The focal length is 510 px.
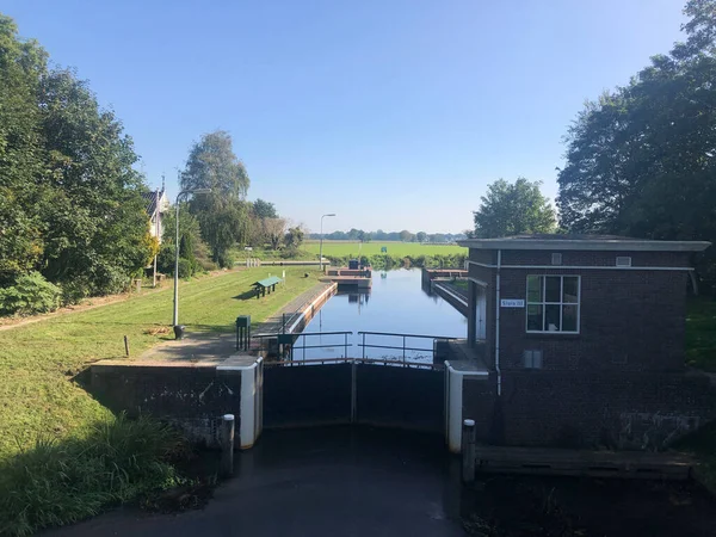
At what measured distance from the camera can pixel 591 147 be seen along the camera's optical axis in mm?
30641

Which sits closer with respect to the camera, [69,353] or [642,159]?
[69,353]

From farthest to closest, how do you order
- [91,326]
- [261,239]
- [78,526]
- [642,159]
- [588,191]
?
1. [261,239]
2. [588,191]
3. [642,159]
4. [91,326]
5. [78,526]

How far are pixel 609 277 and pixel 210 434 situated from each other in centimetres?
970

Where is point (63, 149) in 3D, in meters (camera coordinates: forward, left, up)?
(19.89, 11.45, 4.62)

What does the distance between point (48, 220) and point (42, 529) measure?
13.5 m

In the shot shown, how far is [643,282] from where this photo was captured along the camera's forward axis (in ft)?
37.4

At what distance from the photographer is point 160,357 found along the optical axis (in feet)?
43.0

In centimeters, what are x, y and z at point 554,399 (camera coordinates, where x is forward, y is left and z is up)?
(1119, -430, -286)

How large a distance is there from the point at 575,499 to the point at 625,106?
24.0 m

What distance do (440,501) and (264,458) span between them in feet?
13.3

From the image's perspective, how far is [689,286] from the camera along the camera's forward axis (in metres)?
23.4

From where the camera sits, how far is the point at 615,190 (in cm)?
2922

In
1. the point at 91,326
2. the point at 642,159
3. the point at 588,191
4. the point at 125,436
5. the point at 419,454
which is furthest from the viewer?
the point at 588,191

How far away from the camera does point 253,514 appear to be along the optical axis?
8.98m

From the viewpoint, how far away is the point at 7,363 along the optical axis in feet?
39.6

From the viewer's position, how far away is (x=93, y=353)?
12938 mm

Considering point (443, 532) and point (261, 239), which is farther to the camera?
point (261, 239)

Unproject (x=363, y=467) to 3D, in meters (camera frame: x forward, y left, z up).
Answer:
(11.20, -0.12, -4.35)

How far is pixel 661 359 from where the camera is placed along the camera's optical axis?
11438 mm

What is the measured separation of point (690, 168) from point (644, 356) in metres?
11.5

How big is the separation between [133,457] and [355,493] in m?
4.28
